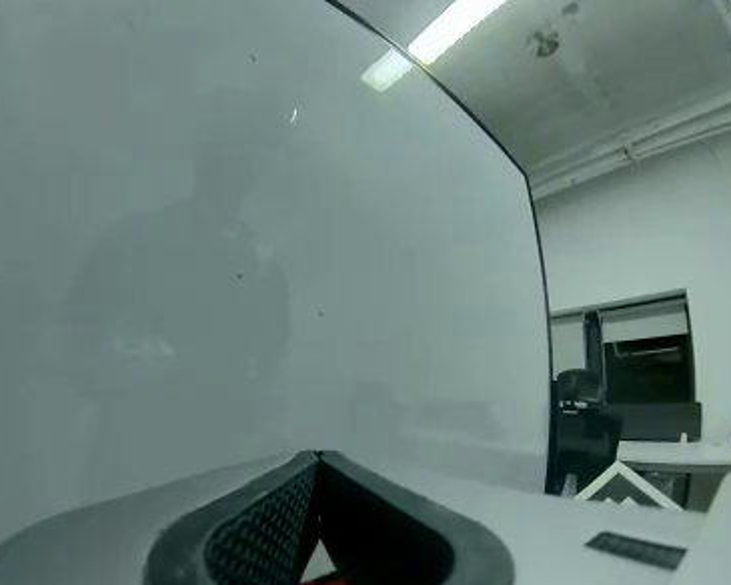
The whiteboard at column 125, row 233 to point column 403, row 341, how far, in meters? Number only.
0.257
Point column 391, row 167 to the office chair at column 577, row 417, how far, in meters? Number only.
1.811
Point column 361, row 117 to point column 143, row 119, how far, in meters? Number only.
0.235
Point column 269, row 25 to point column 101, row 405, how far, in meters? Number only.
0.397
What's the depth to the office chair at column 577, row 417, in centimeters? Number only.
146.3
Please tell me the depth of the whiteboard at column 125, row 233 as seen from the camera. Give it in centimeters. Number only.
15.5
